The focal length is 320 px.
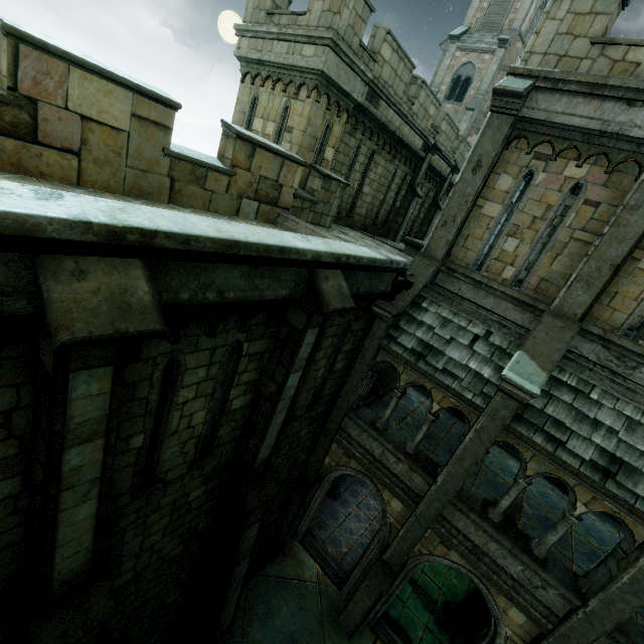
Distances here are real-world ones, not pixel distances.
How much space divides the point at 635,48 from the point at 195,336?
30.2 ft

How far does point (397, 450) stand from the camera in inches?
328

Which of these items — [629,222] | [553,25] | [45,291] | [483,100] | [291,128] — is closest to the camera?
[45,291]

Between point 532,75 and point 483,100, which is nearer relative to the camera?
point 532,75

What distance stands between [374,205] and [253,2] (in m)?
7.84

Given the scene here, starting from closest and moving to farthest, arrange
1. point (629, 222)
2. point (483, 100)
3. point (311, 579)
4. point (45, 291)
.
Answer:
point (45, 291), point (629, 222), point (311, 579), point (483, 100)

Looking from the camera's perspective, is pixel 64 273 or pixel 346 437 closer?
pixel 64 273

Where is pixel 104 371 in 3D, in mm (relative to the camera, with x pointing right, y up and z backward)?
(-2024, -463, -2992)

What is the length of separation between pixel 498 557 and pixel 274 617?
21.5 feet

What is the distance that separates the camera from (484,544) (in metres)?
7.37

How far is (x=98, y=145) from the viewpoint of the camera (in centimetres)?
529

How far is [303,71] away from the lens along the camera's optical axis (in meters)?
9.20

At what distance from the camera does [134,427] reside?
424cm

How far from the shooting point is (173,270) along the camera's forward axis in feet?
10.7

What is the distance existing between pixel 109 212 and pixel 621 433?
8.80 meters

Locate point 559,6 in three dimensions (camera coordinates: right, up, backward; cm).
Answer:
(478, 634, -647)

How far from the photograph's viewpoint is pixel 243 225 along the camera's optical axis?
4.26 metres

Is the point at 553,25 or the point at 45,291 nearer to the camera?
the point at 45,291

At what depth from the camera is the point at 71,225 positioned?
2324mm

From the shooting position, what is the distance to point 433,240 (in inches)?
329

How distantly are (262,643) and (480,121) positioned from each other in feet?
115

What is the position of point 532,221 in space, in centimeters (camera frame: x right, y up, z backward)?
(475, 226, -726)

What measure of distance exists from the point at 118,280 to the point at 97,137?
4.19 m
